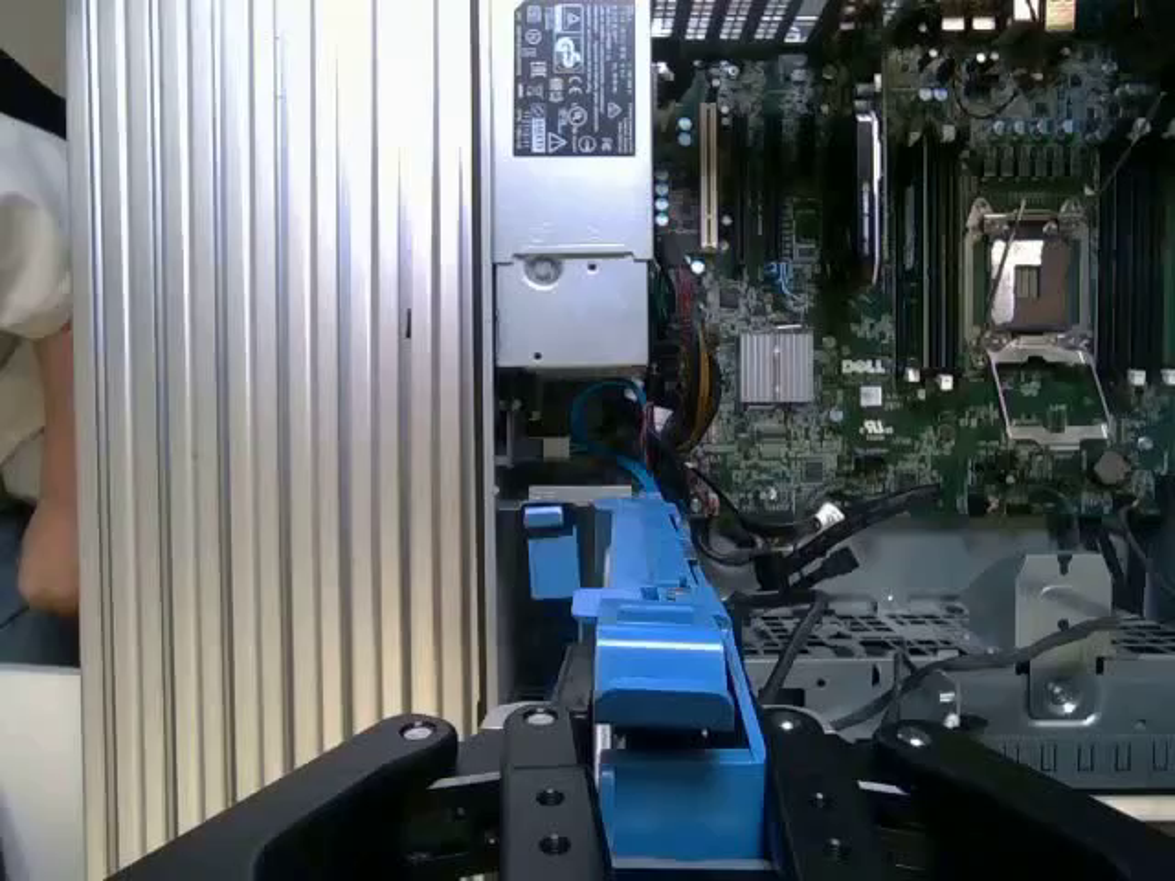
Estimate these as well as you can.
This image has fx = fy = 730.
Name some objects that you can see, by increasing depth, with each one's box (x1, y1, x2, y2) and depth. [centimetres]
- black cable: [758, 593, 830, 705], 26.6 cm
- black cable: [788, 485, 940, 571], 30.4 cm
- black cable: [832, 617, 1120, 730], 35.4 cm
- black cable: [889, 648, 916, 705], 35.6 cm
- blue cable: [569, 380, 659, 494], 36.1 cm
- black cable: [646, 426, 690, 510], 38.3 cm
- green computer motherboard: [654, 48, 1175, 516], 41.7 cm
- black cable: [690, 468, 817, 538], 44.0 cm
- black cable: [1096, 527, 1129, 591], 44.0 cm
- black cable: [690, 519, 775, 567], 44.2 cm

